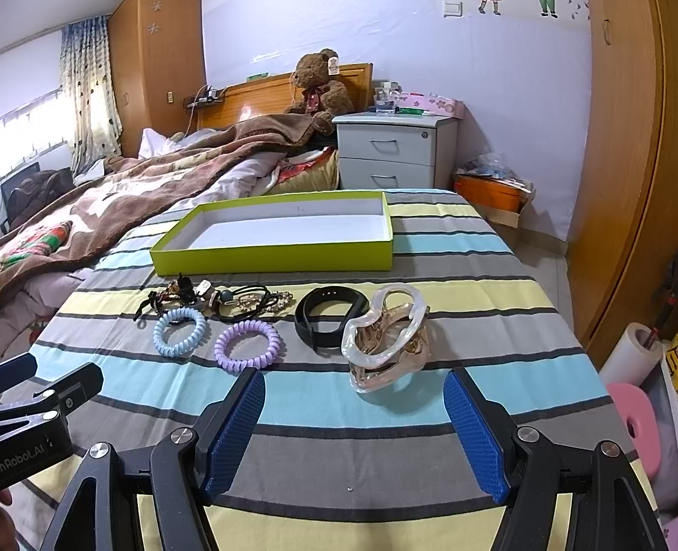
Find the depth of the surface at x=184, y=461.
The depth is 62 millimetres.
How far from the surface at x=544, y=408 is the surface at x=171, y=67?
About 2605 millimetres.
How far does the surface at x=306, y=384 sit from the surface at x=573, y=205?
Straight line: 1515 millimetres.
